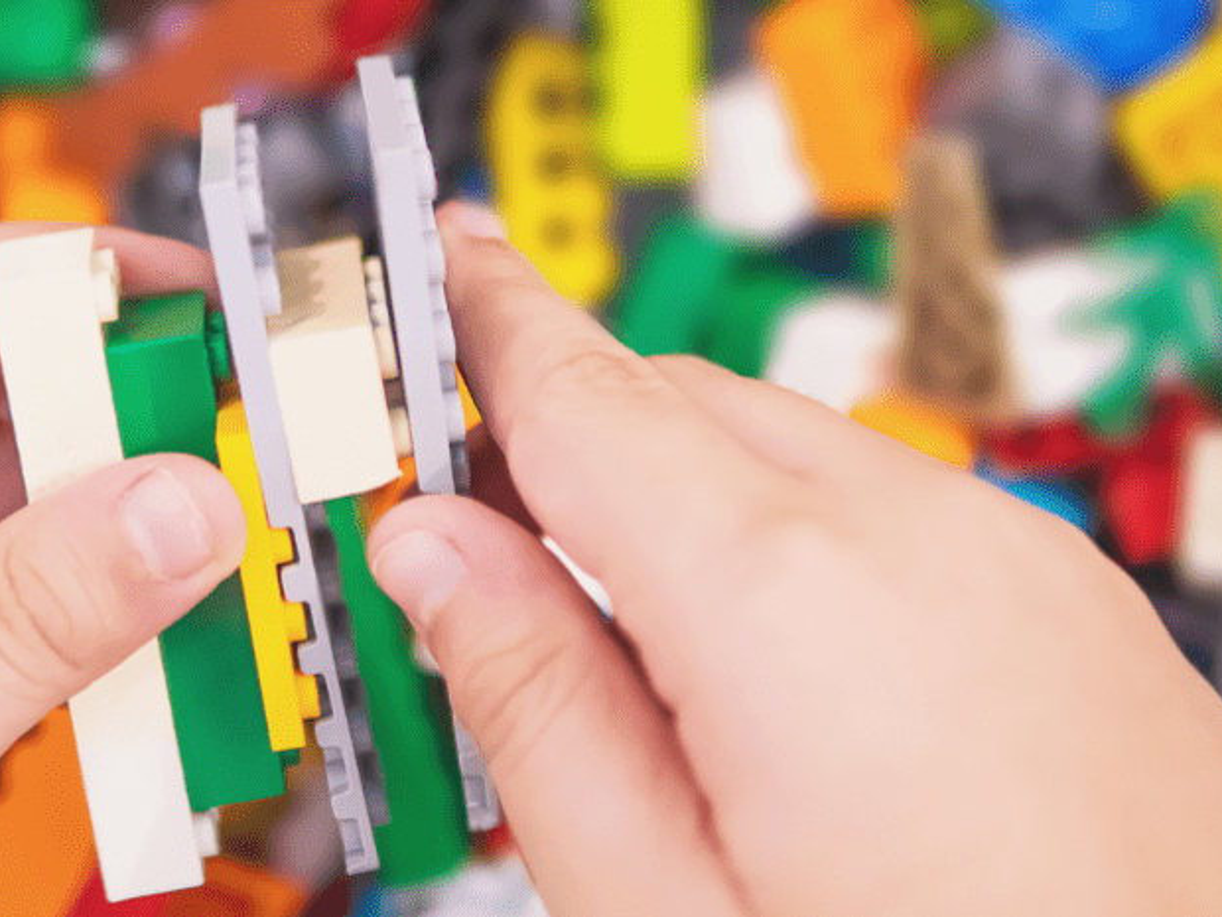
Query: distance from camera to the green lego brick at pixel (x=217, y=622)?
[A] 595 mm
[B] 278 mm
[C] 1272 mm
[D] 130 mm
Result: [D] 130 mm
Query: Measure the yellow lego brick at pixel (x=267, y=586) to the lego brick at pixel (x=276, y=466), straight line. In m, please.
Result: 0.013 m
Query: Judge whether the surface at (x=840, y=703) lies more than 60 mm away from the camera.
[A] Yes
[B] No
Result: [A] Yes
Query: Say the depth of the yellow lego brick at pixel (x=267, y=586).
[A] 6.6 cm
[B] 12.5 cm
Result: [B] 12.5 cm
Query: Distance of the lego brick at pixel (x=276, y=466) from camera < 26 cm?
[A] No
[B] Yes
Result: [B] Yes
